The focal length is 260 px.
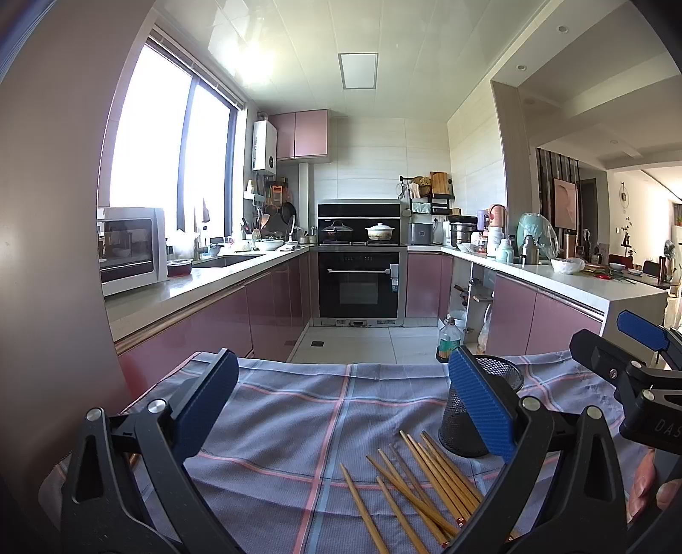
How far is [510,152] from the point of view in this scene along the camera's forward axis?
1.522 m

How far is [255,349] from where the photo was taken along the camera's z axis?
3.863 ft

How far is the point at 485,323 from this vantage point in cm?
161.5

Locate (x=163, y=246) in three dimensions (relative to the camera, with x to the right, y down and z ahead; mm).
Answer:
(-593, -96, 713)

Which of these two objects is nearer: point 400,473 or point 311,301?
point 400,473

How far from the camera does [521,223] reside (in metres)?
1.497

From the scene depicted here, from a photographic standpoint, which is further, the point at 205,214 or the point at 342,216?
the point at 342,216

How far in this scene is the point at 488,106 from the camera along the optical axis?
1577 mm

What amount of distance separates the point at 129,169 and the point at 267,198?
172.2 centimetres

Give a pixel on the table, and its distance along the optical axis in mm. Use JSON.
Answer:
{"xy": [276, 409], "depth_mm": 324}

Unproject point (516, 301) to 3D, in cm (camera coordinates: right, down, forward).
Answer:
(84.1, 12.4, 107.0)

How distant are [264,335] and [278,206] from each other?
1.822 meters

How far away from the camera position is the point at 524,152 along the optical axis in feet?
4.951

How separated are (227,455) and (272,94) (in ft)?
8.930

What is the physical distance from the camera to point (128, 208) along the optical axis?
556 millimetres

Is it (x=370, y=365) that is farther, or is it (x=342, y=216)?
(x=342, y=216)

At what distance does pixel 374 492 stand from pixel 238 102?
2697 millimetres

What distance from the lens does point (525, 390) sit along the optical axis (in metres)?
0.318
